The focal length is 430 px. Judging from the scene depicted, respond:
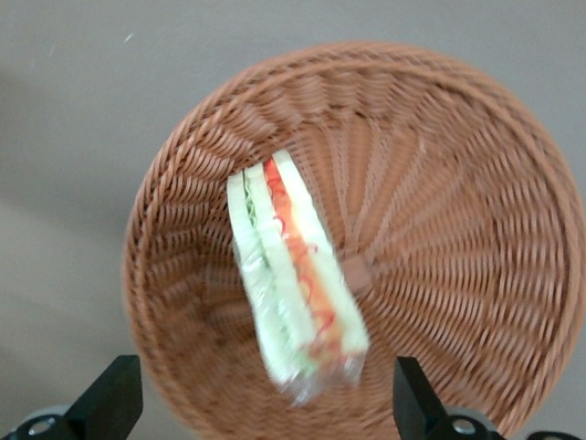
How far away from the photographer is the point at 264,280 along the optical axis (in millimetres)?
226

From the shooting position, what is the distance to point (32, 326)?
33.5 cm

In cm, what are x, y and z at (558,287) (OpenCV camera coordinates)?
(17.4, 4.4, 27.4)

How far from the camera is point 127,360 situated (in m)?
0.141

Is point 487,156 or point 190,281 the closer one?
point 487,156

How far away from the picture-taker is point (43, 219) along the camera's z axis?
325 millimetres

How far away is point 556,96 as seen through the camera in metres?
0.303

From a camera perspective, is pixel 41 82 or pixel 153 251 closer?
pixel 153 251

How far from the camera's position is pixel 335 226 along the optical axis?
304 millimetres

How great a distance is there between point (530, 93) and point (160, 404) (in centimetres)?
36.5

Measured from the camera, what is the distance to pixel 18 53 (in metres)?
0.313

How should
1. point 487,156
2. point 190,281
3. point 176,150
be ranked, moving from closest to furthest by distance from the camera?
1. point 176,150
2. point 487,156
3. point 190,281

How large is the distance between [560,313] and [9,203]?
1.303 ft

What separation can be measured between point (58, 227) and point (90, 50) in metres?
0.132

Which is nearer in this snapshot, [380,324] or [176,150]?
[176,150]

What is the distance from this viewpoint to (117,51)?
0.310 meters

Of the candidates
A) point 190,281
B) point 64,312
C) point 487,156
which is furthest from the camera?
point 64,312

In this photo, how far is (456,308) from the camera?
12.16 inches

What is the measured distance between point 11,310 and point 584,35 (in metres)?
0.470

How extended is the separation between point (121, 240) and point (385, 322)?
0.676ft

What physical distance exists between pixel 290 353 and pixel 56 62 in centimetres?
27.0

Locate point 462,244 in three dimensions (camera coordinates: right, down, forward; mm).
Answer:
(122, 18, 305)

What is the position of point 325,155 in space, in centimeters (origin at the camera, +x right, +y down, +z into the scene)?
(2.3, -4.5, 30.0)
